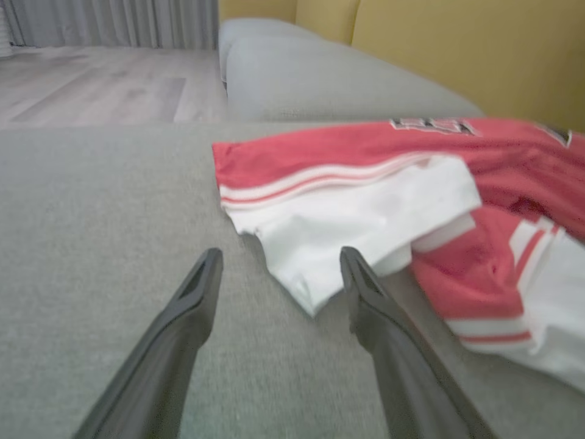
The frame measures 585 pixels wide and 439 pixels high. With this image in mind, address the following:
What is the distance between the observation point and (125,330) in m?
0.132

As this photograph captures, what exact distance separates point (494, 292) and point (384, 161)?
11.2cm

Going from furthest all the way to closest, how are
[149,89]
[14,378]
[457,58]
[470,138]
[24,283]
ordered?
[149,89] → [457,58] → [470,138] → [24,283] → [14,378]

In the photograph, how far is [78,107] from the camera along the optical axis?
56.99 inches

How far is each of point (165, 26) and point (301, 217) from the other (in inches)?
144.67

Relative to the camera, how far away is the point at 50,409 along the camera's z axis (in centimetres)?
10.5

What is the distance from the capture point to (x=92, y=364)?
0.391ft

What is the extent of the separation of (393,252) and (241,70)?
911mm

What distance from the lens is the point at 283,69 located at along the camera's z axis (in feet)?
2.503

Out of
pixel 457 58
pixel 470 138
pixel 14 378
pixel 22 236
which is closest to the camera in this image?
pixel 14 378

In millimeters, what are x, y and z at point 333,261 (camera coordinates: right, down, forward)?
(21, 22, 155)

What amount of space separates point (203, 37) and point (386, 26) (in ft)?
8.517

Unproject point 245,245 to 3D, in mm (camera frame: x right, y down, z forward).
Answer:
(-29, 16, 182)

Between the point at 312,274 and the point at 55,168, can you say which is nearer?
the point at 312,274

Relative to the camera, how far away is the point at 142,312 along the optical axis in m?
0.140

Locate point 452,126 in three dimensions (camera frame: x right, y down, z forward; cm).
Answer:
(12.7, -7.4, 24.3)

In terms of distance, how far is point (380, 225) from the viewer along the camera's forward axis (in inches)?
6.17

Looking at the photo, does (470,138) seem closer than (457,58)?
Yes

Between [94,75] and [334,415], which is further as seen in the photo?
[94,75]

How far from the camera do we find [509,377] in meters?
0.138

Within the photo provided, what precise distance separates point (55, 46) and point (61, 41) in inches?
3.09

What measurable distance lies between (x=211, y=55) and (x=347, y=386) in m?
3.290

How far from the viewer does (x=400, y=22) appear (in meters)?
1.105
